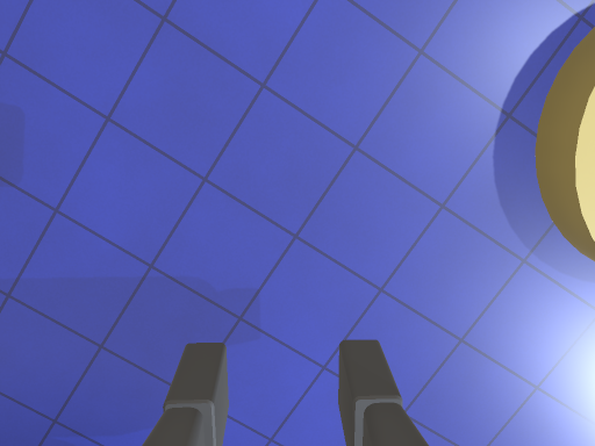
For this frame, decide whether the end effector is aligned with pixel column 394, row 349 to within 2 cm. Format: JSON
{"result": false}

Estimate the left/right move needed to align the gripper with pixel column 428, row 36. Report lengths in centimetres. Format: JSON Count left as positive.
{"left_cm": -4.6}

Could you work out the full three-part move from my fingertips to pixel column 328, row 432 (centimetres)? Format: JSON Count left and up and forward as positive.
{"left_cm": -1.7, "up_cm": -5.5, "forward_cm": 5.2}

